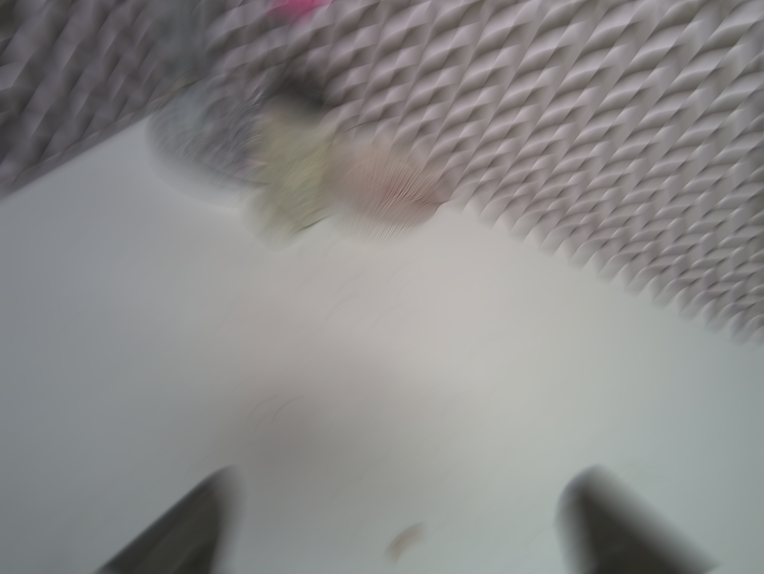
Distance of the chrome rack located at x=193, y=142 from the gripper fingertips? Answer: 34.0 cm
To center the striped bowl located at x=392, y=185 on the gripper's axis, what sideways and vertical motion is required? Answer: 0.5 cm to the right, 2.4 cm up
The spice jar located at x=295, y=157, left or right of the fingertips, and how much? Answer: 6.8 cm to the left
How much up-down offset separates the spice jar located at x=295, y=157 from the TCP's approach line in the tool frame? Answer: 6.1 cm up
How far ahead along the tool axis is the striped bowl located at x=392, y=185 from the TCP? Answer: 31.8 cm
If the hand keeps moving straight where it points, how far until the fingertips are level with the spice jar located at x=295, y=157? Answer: 20.9 cm
